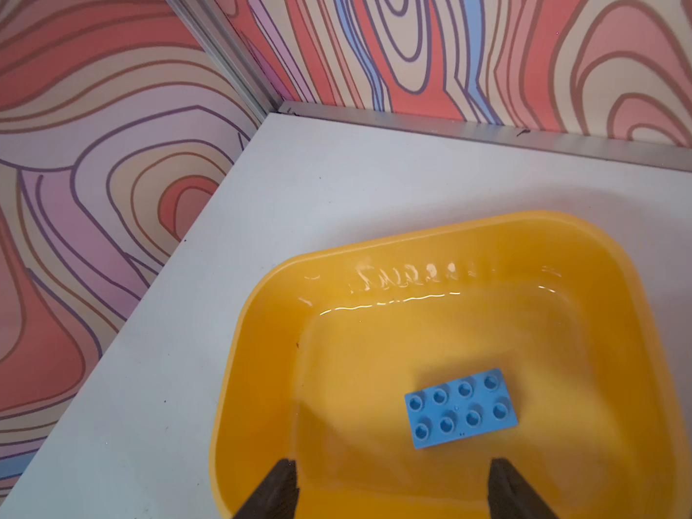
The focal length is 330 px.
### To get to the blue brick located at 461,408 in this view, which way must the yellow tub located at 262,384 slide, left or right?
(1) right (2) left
(1) right

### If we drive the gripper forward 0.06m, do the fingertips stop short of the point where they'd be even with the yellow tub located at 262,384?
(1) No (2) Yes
(2) Yes

